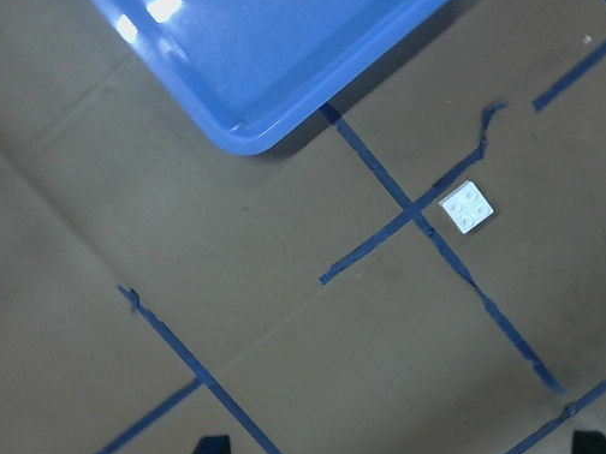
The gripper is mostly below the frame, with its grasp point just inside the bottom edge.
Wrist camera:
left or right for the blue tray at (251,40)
left
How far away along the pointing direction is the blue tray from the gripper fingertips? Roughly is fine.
~32cm
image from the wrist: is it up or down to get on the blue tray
up
